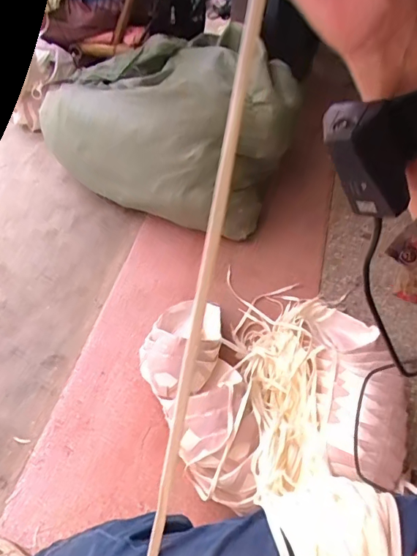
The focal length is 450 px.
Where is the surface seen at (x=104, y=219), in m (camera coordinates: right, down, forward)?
(-0.303, -0.169, 1.296)

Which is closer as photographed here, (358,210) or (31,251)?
(358,210)

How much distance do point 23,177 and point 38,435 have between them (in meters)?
0.90

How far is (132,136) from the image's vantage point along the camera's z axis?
107.2cm

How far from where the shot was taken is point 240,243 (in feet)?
3.99

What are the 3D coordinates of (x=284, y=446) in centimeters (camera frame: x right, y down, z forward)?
(12.4, 27.7, 73.3)

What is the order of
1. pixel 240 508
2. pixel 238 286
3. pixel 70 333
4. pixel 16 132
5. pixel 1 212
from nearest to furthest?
1. pixel 240 508
2. pixel 70 333
3. pixel 238 286
4. pixel 1 212
5. pixel 16 132

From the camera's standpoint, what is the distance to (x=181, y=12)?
53.79 inches

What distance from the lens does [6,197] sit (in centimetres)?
140.8

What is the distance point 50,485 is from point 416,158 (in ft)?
2.80

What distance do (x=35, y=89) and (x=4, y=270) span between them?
2.096 ft

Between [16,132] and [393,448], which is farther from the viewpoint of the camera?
[16,132]

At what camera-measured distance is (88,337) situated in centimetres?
104.5

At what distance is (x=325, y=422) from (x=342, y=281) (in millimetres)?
443

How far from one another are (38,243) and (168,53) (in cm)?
64.1

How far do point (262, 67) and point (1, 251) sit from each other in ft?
2.75

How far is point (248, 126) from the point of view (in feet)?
3.50

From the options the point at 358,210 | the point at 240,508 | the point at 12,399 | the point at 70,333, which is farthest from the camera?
the point at 70,333

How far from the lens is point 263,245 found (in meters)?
1.23

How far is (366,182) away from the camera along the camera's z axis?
243mm

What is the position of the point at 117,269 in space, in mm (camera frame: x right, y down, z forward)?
(-238, -22, 1168)

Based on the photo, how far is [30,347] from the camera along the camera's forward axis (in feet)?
3.37
